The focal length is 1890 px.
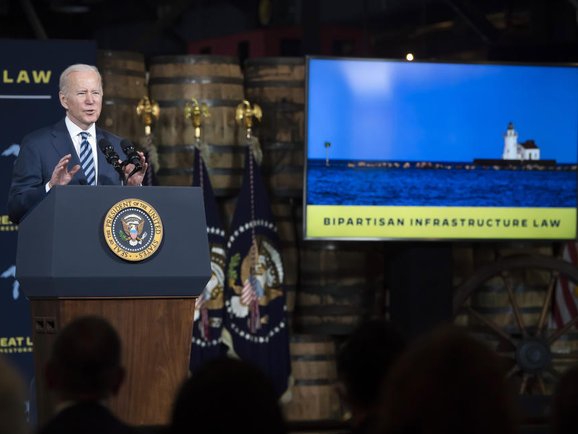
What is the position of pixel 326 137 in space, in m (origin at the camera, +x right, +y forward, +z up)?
(0.21, 10.50, 0.44)

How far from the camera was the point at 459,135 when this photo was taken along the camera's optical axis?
35.2ft

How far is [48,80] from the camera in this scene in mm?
9827

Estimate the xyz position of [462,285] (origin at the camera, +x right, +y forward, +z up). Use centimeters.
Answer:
(104, 1134, -41)

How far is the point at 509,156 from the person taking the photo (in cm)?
1085

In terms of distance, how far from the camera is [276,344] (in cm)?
1097

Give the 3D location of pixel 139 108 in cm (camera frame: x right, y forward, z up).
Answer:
(-85, 1076, 62)

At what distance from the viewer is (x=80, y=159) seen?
6561 millimetres

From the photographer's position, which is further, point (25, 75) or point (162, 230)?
point (25, 75)

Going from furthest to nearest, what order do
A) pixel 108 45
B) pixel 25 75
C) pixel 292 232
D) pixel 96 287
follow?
pixel 108 45 → pixel 292 232 → pixel 25 75 → pixel 96 287

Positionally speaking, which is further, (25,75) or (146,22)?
(146,22)

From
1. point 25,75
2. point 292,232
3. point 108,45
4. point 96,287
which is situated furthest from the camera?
point 108,45

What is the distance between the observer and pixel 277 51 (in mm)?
21343

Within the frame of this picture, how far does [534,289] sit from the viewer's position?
12.0 metres

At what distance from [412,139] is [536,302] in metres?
1.87

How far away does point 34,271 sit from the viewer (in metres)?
5.79

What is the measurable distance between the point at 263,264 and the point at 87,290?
5.39 meters

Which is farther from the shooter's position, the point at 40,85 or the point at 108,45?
the point at 108,45

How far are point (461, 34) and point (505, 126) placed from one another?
8.88 metres

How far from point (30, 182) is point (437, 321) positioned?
4.63 m

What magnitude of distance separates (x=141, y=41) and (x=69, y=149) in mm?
12548

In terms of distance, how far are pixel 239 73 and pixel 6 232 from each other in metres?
2.22

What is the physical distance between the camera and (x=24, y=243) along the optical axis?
6068 millimetres
